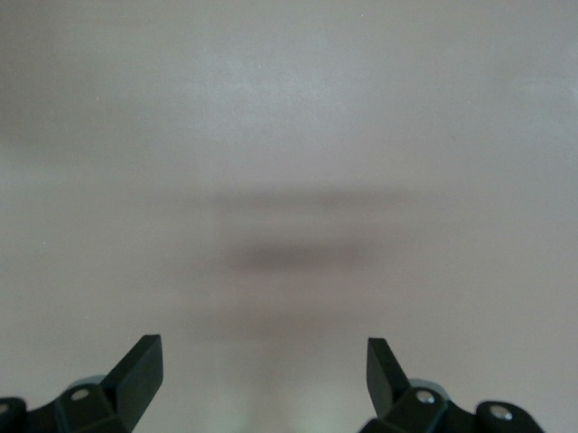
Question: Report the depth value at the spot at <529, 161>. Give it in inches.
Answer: Roughly 21.0 in.

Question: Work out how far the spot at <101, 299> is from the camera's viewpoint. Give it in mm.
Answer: Roughly 572 mm.

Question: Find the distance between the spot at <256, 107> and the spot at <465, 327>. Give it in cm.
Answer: Roughly 49.9 cm.

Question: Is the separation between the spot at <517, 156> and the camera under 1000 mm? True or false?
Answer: True.

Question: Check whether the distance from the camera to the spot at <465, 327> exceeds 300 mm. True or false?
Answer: True.

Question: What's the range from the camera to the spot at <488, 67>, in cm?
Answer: Roughly 50.4 cm.

